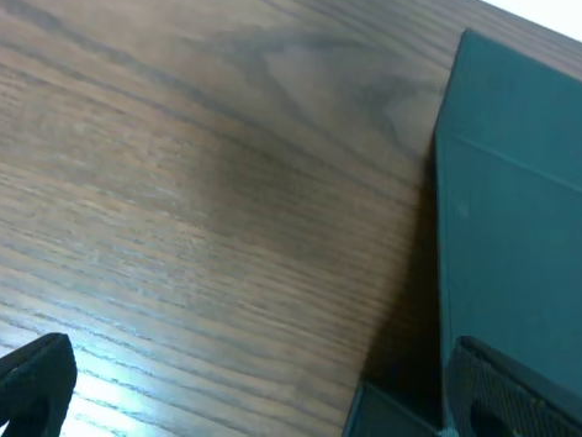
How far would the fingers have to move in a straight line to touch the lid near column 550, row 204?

26.8cm.

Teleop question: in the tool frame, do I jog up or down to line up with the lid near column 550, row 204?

Down.

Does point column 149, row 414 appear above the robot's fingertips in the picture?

No.

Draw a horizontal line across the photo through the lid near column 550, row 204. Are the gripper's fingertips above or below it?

Below.

